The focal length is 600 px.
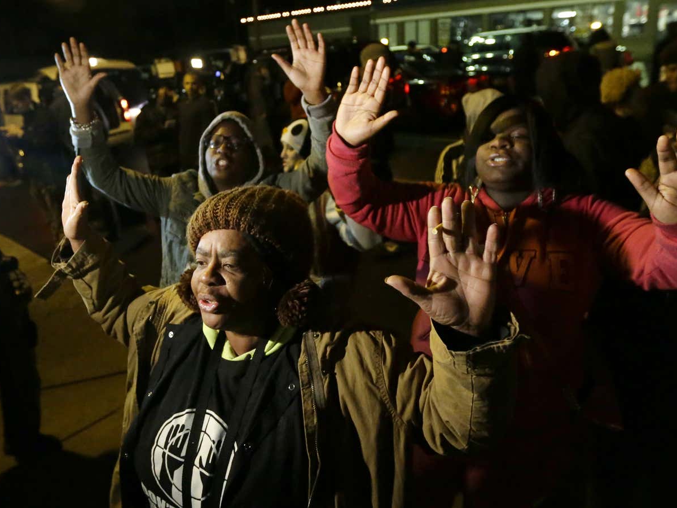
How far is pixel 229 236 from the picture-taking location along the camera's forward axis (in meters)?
1.74

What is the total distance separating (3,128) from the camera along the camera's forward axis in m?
12.8

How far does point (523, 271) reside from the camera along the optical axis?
191cm

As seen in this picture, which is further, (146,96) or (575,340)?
(146,96)

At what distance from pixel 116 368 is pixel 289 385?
3437 mm

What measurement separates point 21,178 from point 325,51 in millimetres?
11804

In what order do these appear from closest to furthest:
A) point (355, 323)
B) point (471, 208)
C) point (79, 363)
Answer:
point (471, 208) < point (355, 323) < point (79, 363)

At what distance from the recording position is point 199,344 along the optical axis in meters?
1.85

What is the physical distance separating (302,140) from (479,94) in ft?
3.91

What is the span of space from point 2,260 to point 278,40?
1071 inches

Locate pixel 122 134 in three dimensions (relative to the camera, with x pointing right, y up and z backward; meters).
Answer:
(-3.88, 2.14, -11.00)

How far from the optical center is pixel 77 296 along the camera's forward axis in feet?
19.8

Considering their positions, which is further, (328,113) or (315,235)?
(315,235)

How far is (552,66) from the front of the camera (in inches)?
135

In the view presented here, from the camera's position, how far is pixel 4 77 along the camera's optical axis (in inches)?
712

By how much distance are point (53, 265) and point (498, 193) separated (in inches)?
60.4

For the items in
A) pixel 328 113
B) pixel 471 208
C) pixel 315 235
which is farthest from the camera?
pixel 315 235

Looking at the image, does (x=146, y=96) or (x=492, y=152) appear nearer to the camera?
(x=492, y=152)

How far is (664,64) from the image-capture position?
4.70m

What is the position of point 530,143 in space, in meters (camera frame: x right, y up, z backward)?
(0.68, 0.39, -2.10)

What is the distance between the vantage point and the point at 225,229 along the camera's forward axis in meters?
1.75

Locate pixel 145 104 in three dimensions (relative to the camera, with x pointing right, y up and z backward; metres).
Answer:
(-3.73, 2.90, -11.85)

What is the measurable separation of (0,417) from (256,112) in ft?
18.3
